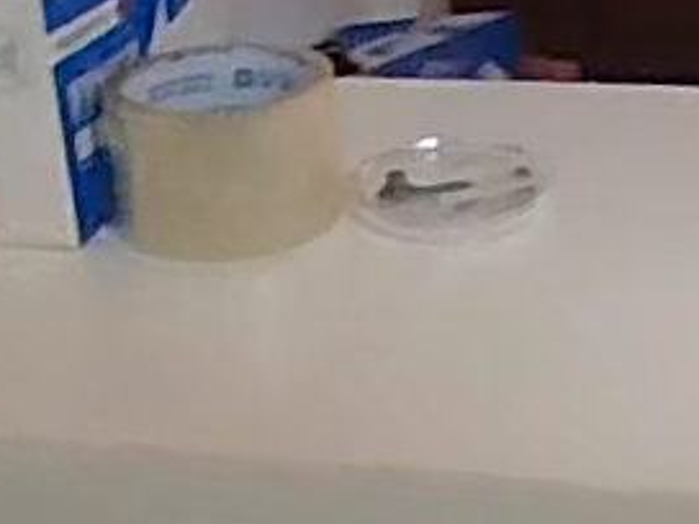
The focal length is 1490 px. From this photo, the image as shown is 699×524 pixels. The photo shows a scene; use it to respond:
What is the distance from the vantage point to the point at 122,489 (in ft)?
1.696

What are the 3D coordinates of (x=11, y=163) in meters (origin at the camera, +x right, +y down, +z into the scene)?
(-0.132, -0.039, 0.592)

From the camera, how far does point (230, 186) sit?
0.598 m

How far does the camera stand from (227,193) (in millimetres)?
601

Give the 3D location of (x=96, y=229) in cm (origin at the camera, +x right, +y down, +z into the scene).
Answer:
(-10.2, -1.3, 60.8)

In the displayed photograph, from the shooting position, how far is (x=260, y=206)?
60.7cm

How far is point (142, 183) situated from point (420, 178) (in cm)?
11.3

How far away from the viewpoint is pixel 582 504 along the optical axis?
433 mm

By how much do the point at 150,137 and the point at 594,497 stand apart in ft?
0.789

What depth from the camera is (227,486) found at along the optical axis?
19.83 inches

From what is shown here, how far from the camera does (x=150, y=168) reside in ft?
1.944

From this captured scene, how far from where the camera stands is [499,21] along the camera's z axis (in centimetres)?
167.3

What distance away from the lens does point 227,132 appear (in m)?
0.579

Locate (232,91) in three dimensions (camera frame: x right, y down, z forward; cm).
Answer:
(-5.0, -7.3, 64.0)
